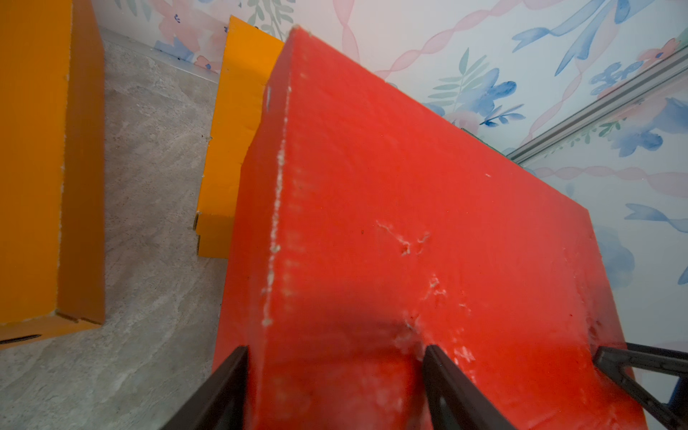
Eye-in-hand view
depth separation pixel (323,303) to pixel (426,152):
5.2 centimetres.
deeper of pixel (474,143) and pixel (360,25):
Pixel (360,25).
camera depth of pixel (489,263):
13.9 centimetres.
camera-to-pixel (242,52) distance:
27.5 centimetres.
